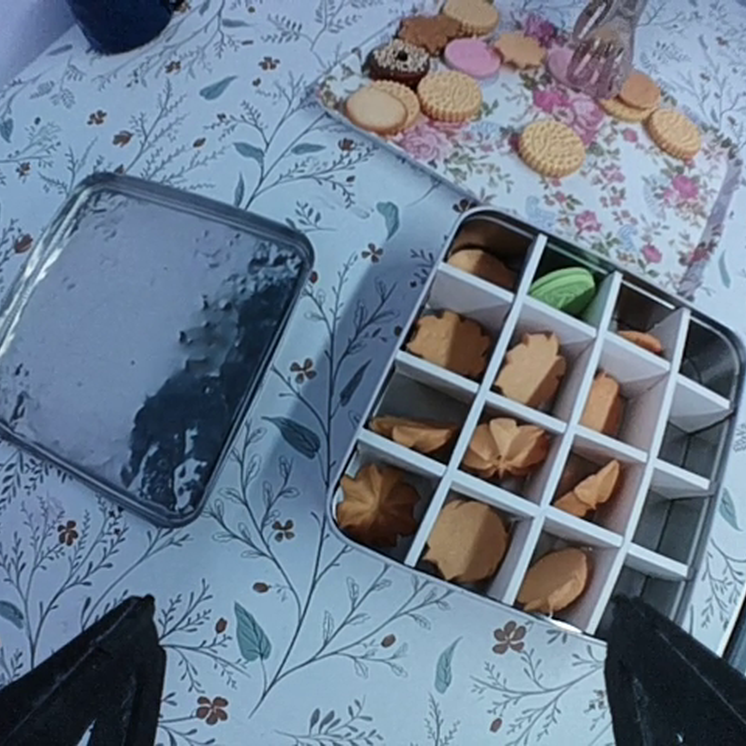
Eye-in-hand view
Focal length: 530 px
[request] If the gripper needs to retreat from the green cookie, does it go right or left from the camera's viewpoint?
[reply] left
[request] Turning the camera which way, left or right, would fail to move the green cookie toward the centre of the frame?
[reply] left
